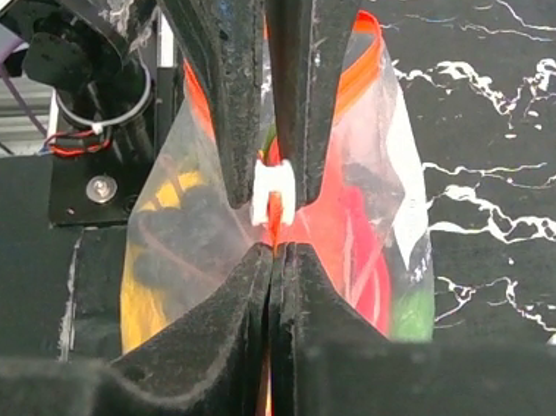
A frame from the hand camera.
Prompt: Of the surface at x=445, y=37 and the surface at x=156, y=375, which lies nearer to the camera?
1: the surface at x=156, y=375 2: the surface at x=445, y=37
Response: 1

Prompt: Distance, the surface at x=97, y=182 to the surface at x=13, y=69?
1: 0.04 m 2: 0.06 m 3: 0.13 m 4: 0.09 m
Response: 3

Prompt: What distance is the surface at x=13, y=69 from the camera at?
1: 0.48 m 2: 0.84 m
Response: 1

Prompt: what depth is the surface at x=97, y=182 at
1: 0.07 m 2: 0.24 m 3: 0.13 m 4: 0.43 m
Response: 4

